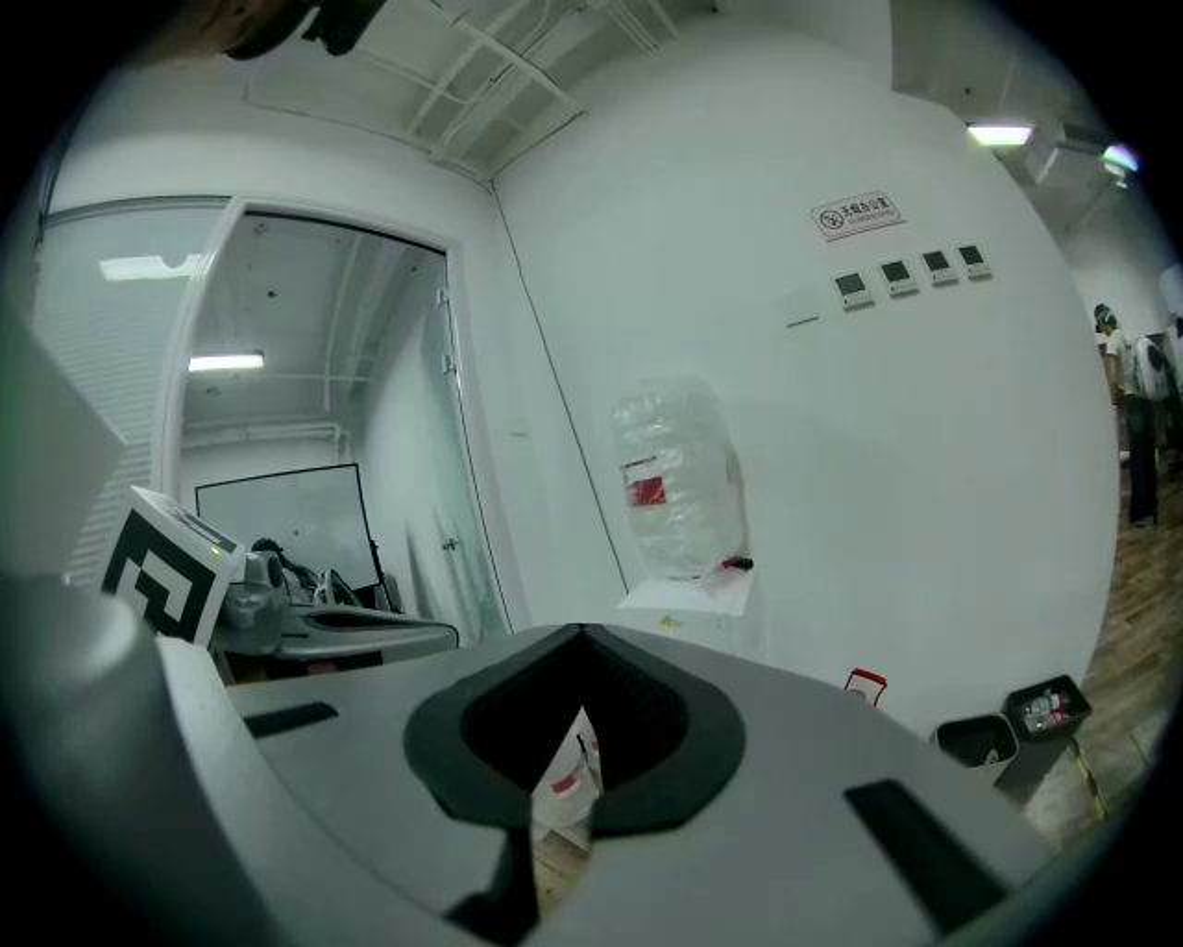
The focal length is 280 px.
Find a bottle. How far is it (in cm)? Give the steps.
Location: (679, 483)
Edges: (663, 381), (698, 576)
Size in the image = sqrt((698 - 663)**2 + (576 - 381)**2) = 198 px
Real size ~ 42.3 cm
Depth = focal length * real size / size in the image = 280 * 42.3 / 198 = 59.8 cm
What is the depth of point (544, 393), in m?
1.057
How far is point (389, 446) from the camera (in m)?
2.444
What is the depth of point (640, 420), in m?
0.592
